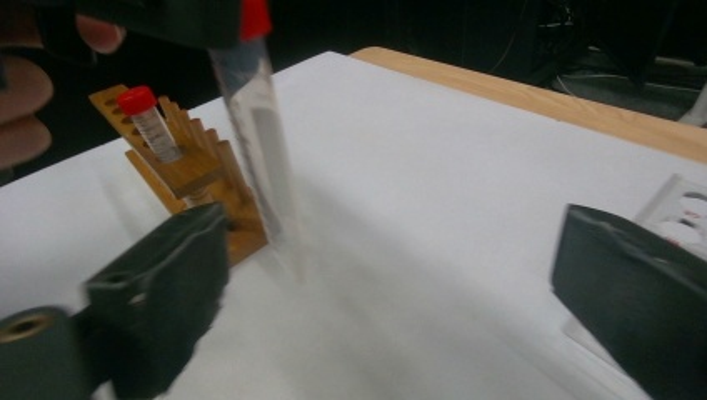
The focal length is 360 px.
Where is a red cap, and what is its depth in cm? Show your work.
Location: (135, 99)
Edges: (122, 108), (150, 93)
Span in the image = √((150 − 122)² + (108 − 93)²) = 32 px
Physical span ≈ 1.9 cm
Depth = focal length × physical span / span in the image = 360 × 1.9 / 32 = 21.4 cm
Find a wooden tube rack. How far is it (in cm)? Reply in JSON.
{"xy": [207, 170], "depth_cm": 23.5}
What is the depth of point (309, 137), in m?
0.415
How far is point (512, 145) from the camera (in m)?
0.352
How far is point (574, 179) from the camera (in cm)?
30.4
